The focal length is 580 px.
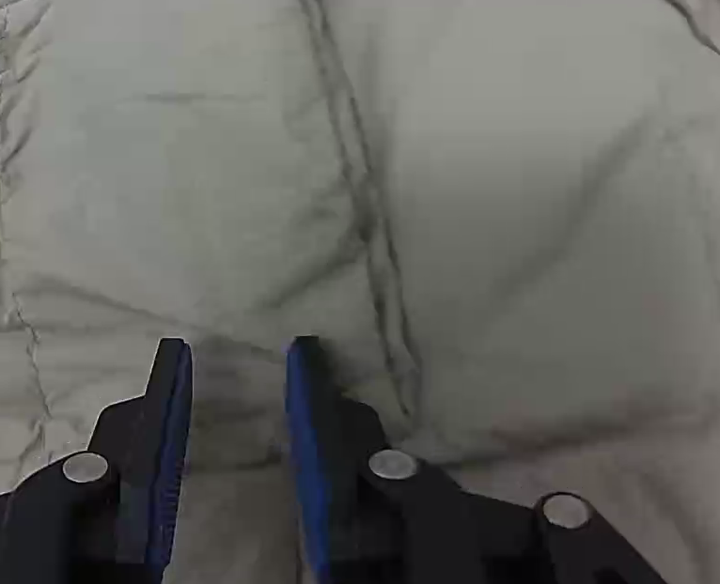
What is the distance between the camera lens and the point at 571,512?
7.7 cm

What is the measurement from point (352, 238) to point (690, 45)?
0.302ft

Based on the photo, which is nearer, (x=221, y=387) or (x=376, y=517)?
(x=376, y=517)

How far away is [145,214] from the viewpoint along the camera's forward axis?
0.127 metres

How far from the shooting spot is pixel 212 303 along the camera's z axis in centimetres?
12.6

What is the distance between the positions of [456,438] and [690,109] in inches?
3.36

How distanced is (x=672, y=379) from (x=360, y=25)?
10.5cm

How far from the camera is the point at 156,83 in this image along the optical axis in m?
0.127

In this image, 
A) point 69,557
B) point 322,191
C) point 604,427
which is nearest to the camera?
point 69,557

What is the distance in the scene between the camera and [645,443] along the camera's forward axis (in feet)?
0.334

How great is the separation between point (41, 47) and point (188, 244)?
0.255ft

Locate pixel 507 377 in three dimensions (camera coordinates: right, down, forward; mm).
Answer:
(29, 17, 112)

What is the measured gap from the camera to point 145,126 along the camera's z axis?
0.127m

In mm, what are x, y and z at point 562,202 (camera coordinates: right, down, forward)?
(42, -17, 113)

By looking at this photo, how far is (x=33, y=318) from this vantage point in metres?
0.132

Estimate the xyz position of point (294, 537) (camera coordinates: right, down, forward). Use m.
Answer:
(-0.012, 0.053, 0.116)

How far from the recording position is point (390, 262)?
0.401 feet

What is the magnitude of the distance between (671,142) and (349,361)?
3.27 inches

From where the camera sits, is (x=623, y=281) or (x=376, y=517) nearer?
(x=376, y=517)

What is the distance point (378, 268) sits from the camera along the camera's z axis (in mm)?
122

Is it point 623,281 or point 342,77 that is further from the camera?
point 342,77

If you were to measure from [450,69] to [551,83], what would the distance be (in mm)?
23

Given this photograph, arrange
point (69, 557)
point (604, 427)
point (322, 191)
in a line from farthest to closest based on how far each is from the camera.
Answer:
point (322, 191), point (604, 427), point (69, 557)
